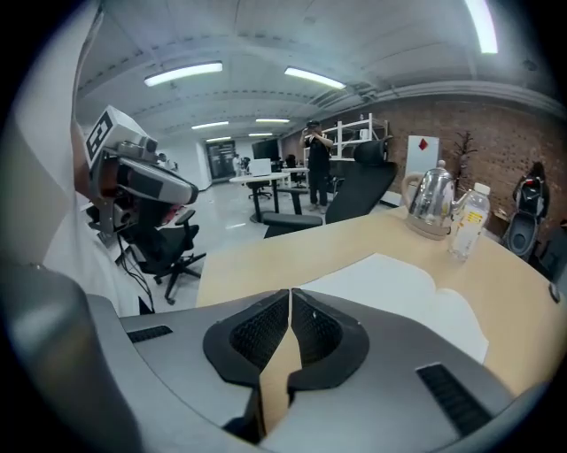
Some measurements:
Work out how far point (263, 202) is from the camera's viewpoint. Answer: approximately 3.29 m
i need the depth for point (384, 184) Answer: approximately 0.50 m
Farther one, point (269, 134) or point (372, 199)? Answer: point (269, 134)
